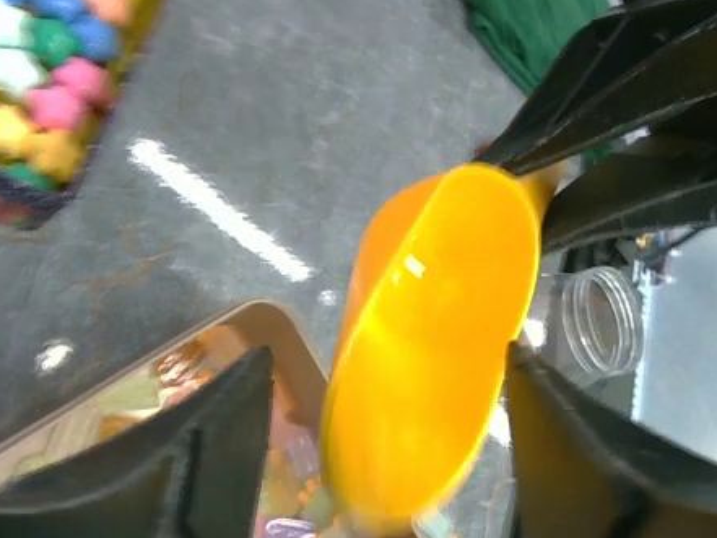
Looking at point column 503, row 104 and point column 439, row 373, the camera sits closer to point column 439, row 373.
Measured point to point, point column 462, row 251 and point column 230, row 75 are 236 millimetres apart.
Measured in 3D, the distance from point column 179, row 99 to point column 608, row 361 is 306 millimetres.
